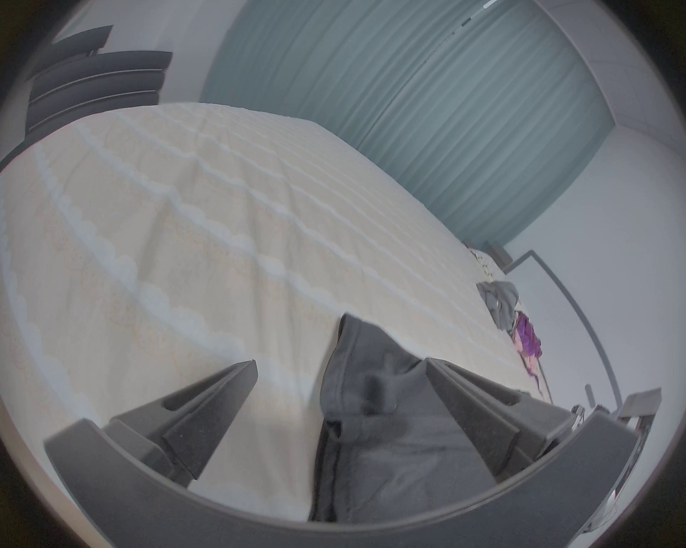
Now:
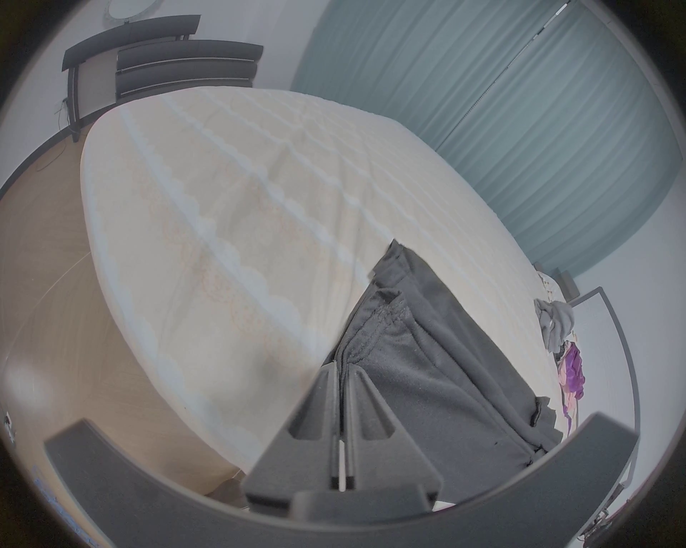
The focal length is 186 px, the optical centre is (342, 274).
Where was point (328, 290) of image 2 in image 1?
[278, 444]
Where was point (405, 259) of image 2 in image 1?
[361, 340]
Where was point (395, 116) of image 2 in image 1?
[312, 117]
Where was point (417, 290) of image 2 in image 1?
[383, 377]
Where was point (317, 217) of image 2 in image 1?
[226, 326]
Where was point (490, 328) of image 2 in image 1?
[455, 351]
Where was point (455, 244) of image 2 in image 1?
[402, 269]
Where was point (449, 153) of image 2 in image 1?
[370, 149]
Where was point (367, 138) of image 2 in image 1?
[282, 151]
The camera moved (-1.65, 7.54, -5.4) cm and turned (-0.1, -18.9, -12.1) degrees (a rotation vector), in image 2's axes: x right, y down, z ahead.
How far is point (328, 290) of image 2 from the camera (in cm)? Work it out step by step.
In image 1: (278, 444)
Lens distortion: too large to triangulate
Depth by eye ≈ 14.2 cm
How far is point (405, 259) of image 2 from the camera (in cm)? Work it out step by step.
In image 1: (361, 340)
Lens distortion: small
With the camera's turn undone = (361, 340) rotated by (0.1, 18.9, 12.1) degrees = (411, 354)
Disparity in y = 354 - 259 = 95 px
Pixels from centre = 354 - 274 = 80 px
Depth = (focal length · move down - pixels from centre · move ahead) / disparity = (186 · 7.54 - 80 · (-5.4)) / 95 = (1402.44 - (-432)) / 95 = 1834.44 / 95 = 19.3 cm
